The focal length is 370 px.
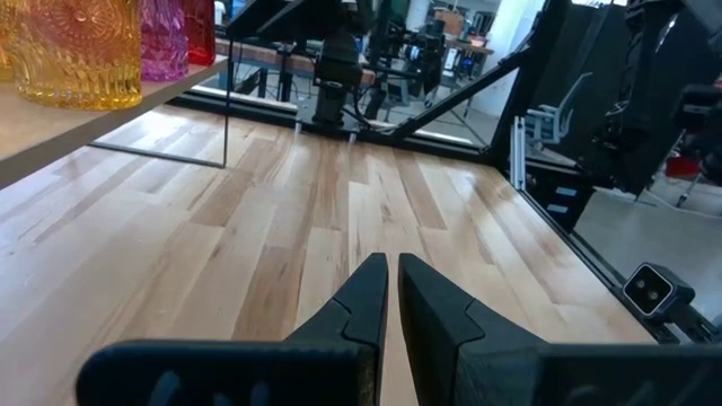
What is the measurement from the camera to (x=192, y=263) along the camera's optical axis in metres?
0.325

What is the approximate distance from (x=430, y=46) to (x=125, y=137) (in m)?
2.177

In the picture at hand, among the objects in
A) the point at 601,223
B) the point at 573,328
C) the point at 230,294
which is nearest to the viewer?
the point at 230,294

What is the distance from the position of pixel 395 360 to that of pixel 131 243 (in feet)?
0.837

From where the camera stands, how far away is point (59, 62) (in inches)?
7.52

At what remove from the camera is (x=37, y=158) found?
15.9 cm

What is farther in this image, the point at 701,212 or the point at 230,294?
the point at 701,212

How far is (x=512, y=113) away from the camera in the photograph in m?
0.729

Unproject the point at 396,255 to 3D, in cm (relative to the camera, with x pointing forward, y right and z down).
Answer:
(40.4, 3.7, 5.4)

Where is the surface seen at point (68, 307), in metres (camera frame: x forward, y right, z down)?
(0.258, -0.210, 0.072)

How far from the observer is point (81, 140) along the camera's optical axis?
187mm

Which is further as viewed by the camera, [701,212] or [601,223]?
[701,212]

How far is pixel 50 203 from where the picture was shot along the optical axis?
356 millimetres

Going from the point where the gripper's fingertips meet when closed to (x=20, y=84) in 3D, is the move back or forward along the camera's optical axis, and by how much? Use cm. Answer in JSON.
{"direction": "forward", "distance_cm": 8.6}

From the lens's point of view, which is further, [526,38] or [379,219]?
[526,38]

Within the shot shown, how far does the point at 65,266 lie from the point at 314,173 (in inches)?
12.84

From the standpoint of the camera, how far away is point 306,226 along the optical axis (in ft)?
1.376

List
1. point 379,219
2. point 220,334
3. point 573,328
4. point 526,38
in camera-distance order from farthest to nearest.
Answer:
point 526,38, point 379,219, point 573,328, point 220,334

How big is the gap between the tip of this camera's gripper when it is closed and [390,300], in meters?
0.238

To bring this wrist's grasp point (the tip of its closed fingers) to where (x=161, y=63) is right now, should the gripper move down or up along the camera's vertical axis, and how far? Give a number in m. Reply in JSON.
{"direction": "up", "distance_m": 0.130}

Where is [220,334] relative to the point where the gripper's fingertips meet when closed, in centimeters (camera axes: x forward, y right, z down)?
(15.5, -11.4, 7.4)

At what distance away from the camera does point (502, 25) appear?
4475 millimetres

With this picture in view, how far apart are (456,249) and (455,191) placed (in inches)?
7.46

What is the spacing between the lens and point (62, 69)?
0.192 metres

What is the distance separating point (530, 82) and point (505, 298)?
0.496m

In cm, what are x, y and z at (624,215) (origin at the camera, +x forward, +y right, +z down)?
(341.0, 246.0, 9.0)

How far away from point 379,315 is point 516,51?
0.747 m
